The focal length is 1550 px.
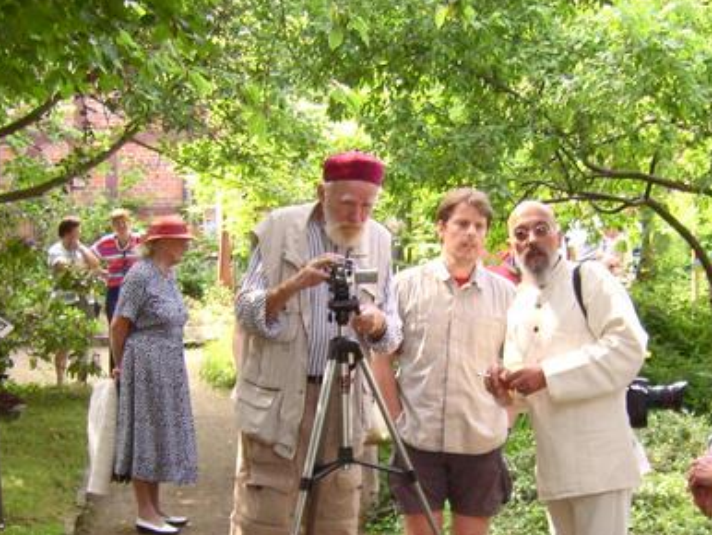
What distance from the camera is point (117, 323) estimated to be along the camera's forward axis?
392 inches

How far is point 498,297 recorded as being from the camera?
255 inches

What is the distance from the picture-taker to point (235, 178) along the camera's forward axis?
46.1 feet

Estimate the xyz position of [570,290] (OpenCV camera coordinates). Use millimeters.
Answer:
(823, 90, 5969)

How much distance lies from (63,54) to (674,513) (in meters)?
4.59

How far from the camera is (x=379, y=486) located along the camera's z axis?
10.1 meters

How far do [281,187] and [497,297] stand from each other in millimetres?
9591

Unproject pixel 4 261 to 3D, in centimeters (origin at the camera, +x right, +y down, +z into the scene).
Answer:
(-319, -6, 1398)

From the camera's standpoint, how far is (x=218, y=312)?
22.8 meters

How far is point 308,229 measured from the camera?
5924mm

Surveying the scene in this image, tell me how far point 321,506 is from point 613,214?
26.2 ft

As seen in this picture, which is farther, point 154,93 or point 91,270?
point 91,270

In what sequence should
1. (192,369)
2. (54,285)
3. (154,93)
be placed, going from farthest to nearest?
(192,369), (54,285), (154,93)

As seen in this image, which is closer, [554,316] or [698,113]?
[554,316]

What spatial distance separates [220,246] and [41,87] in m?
18.6

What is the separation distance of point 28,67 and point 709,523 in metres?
4.57

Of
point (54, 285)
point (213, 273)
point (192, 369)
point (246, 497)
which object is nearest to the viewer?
point (246, 497)

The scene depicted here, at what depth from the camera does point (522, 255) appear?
19.8ft

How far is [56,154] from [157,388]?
11451 mm

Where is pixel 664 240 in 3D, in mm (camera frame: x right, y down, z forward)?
(3731, -316, 18888)

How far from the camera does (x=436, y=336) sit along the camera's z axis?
6.37m

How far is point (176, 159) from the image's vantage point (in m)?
12.6

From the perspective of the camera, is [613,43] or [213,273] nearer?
[613,43]
